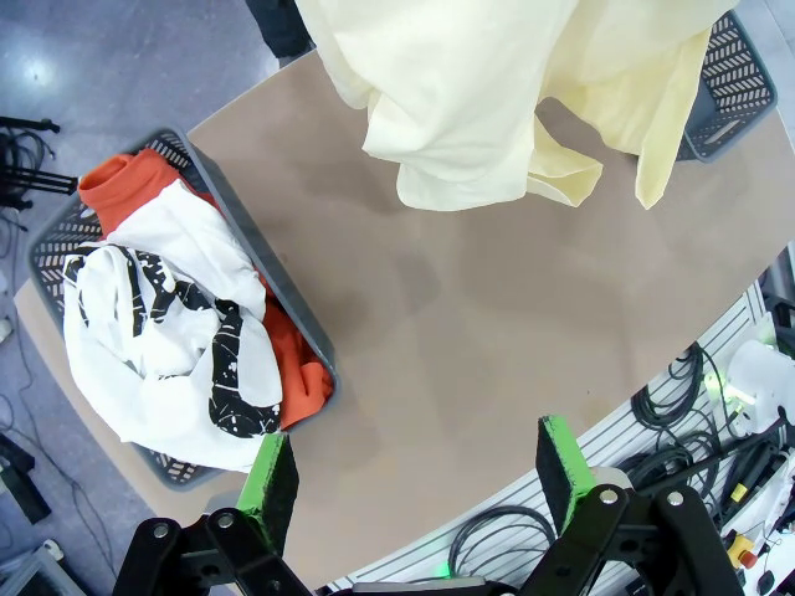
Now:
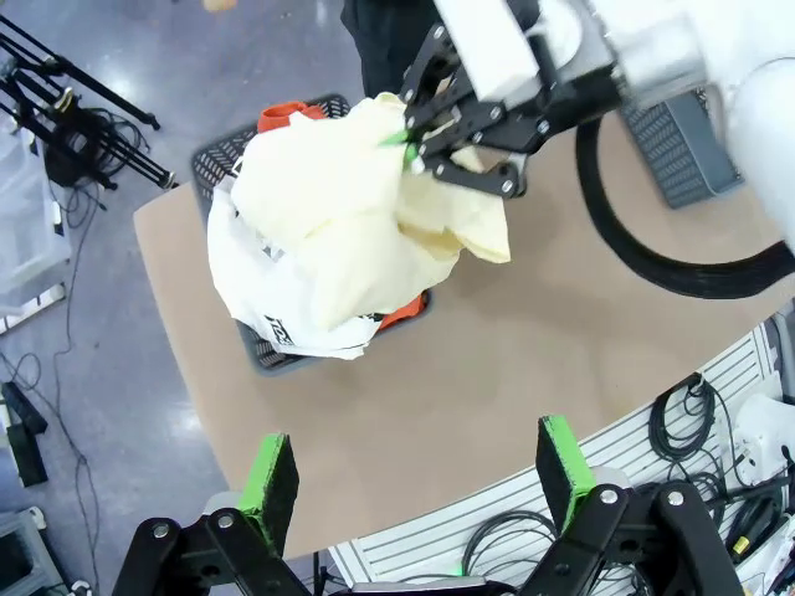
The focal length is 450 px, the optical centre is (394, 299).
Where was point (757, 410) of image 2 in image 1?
[750, 365]
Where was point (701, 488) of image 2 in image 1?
[692, 448]
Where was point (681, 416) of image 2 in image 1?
[666, 381]
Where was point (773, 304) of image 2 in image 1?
[767, 257]
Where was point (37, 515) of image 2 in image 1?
[53, 548]
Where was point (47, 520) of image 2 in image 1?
[63, 549]
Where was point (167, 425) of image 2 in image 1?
hidden
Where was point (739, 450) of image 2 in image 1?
[732, 405]
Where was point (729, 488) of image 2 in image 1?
[723, 440]
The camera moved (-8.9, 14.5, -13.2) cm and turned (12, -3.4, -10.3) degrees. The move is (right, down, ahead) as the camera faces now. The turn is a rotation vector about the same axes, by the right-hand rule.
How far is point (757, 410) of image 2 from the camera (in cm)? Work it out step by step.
Match in image 1: (750, 365)
Lens distortion: too large to triangulate
Estimated depth ~ 71.6 cm
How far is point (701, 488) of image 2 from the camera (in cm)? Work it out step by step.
Match in image 1: (692, 448)
Lens distortion: too large to triangulate
Estimated depth ~ 74.6 cm
